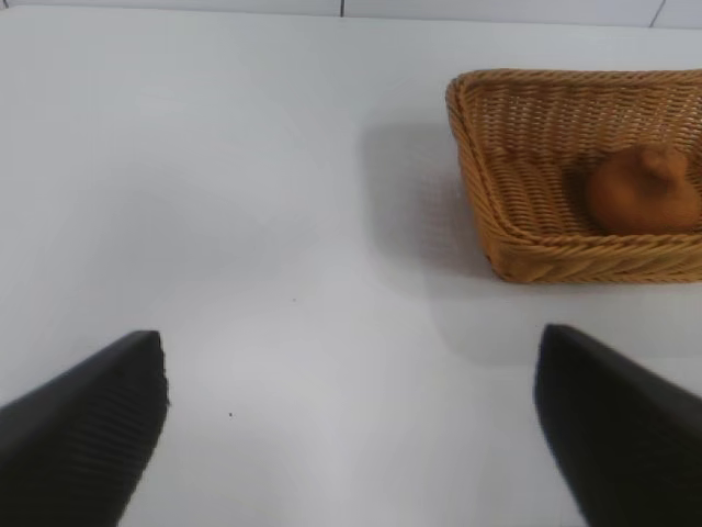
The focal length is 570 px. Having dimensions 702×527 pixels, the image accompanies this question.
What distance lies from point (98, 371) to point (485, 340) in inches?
13.63

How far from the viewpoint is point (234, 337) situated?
40.1 cm

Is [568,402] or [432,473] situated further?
[432,473]

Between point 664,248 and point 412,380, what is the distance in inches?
7.31

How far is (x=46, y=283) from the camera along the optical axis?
1.375ft

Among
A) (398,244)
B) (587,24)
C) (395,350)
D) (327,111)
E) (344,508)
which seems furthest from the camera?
(587,24)

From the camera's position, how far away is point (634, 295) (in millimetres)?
446

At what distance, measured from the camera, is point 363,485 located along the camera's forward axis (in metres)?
0.346

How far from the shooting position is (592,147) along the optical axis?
0.520 m

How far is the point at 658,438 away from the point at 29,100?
60.8 centimetres

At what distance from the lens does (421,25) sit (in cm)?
67.5

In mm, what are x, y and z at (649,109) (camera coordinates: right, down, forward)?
(254, -121, 497)

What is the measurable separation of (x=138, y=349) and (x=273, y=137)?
1.462 ft

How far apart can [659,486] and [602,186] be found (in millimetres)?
457

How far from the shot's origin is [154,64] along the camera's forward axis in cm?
59.1

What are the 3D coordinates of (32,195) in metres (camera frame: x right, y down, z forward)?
(-0.268, -0.044, 0.471)

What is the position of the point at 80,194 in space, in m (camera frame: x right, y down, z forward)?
(-0.231, -0.045, 0.475)

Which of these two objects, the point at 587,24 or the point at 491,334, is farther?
the point at 587,24

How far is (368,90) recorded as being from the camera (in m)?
0.590

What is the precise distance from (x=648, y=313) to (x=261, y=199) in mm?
322

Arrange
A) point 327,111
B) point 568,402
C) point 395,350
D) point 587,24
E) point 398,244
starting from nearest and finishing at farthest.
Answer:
point 568,402, point 395,350, point 398,244, point 327,111, point 587,24

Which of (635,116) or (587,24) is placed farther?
(587,24)

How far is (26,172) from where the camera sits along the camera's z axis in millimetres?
486
